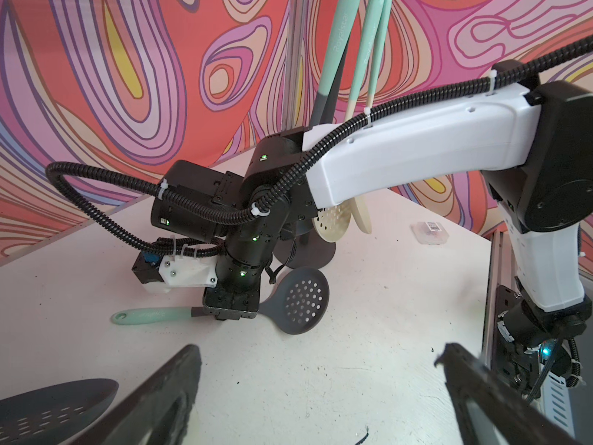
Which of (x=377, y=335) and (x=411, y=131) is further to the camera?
(x=377, y=335)

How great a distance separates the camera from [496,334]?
41.7cm

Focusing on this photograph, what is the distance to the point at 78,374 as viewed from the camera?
344mm

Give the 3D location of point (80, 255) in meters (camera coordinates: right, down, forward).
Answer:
(-0.365, 0.053, 0.466)

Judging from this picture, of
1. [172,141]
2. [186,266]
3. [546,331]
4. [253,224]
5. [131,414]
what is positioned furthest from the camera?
[172,141]

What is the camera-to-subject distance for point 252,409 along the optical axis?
330mm

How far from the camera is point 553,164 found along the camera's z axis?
17.9cm

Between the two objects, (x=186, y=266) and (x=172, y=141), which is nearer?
(x=186, y=266)

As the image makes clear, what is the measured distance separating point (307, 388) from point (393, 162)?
0.309 metres

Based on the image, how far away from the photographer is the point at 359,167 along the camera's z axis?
0.205m

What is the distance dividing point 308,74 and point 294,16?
0.144 metres

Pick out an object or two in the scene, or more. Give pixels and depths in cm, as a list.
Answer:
- skimmer [304,302]: 40.6 cm

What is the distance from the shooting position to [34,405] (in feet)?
0.735

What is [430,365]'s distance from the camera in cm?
38.0

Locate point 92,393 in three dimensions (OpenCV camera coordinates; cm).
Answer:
(-17.4, 13.8, 23.6)

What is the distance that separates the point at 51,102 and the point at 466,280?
2.664 feet

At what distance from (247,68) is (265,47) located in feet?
0.269

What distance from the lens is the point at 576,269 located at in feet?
0.916
